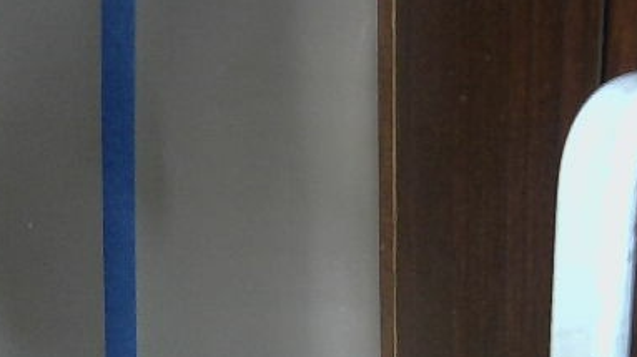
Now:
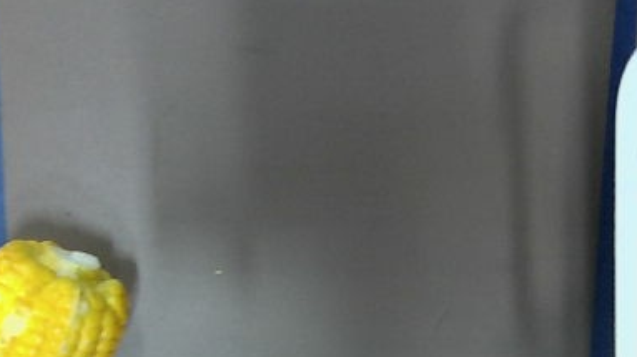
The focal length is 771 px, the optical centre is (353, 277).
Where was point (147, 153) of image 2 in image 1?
out of view
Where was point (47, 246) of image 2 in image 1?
out of view
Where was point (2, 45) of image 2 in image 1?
out of view
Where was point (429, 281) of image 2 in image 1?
out of view
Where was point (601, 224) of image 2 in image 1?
[108, 315]
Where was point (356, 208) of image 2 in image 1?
out of view
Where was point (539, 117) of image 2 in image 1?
[4, 181]
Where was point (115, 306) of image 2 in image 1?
out of view
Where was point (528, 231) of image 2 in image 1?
[3, 329]
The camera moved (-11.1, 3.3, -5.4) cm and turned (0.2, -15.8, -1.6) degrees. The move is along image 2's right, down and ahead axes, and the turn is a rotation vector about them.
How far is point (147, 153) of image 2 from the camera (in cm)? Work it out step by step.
Same point in image 1: out of view, so can't triangulate
Depth ~ 28.7 cm
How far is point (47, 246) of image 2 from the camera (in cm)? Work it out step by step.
Same point in image 1: out of view, so can't triangulate
Depth ~ 26.5 cm
